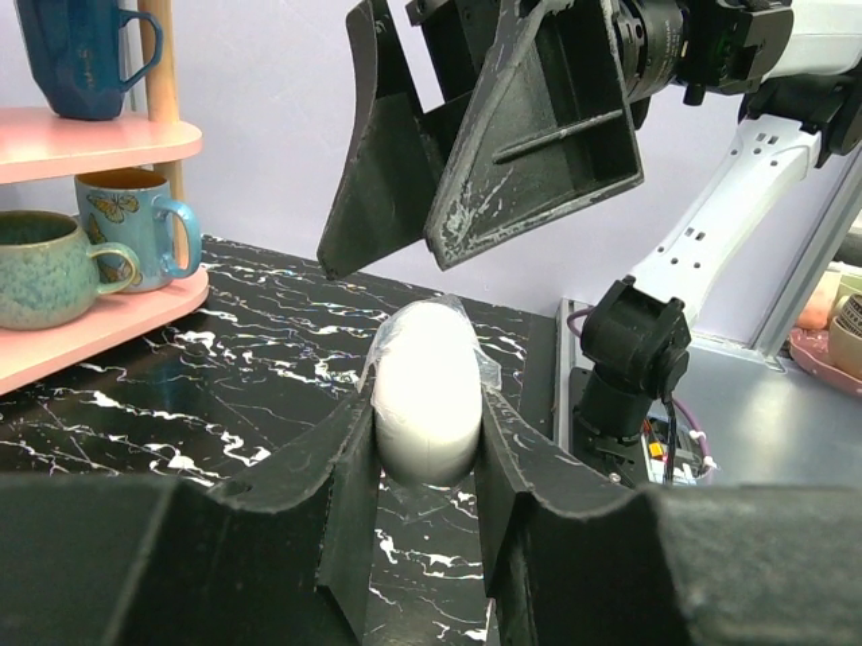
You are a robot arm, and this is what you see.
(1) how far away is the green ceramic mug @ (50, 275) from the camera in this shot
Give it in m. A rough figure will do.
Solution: 0.45
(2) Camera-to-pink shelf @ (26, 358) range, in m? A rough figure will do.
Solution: 0.44
